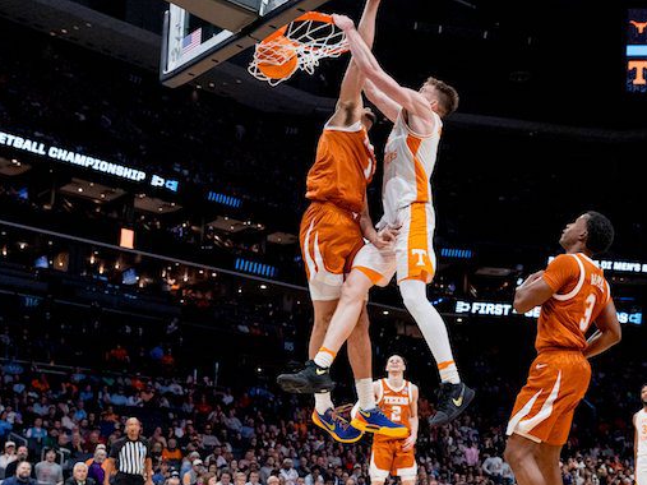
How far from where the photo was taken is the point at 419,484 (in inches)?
719

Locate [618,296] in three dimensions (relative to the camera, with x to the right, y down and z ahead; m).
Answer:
(12.44, 2.28, 38.98)

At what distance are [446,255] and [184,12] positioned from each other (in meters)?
28.3

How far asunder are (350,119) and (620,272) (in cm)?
3232

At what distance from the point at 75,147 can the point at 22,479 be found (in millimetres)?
16177

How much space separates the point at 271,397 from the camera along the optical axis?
27698 mm

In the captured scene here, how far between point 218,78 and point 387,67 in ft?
20.2

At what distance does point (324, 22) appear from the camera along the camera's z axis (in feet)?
24.1

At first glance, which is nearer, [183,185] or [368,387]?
[368,387]

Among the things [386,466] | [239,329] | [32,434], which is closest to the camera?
[386,466]

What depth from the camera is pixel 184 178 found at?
30.2m

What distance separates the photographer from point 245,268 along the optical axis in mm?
31731

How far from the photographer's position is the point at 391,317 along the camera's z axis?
38259 millimetres

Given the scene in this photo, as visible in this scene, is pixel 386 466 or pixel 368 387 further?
pixel 386 466

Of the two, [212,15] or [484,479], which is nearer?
[212,15]

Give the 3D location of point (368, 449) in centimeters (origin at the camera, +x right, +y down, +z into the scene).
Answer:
(117, 543, 2434)

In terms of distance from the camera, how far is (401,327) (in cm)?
3873

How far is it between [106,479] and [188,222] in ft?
68.4

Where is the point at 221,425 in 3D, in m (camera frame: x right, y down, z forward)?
(-2.59, 4.65, 23.78)

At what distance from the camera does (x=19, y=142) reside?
26287 mm

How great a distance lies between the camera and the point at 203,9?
629cm

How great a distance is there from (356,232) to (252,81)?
90.8ft

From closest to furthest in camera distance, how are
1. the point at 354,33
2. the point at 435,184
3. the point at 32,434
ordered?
the point at 354,33
the point at 32,434
the point at 435,184
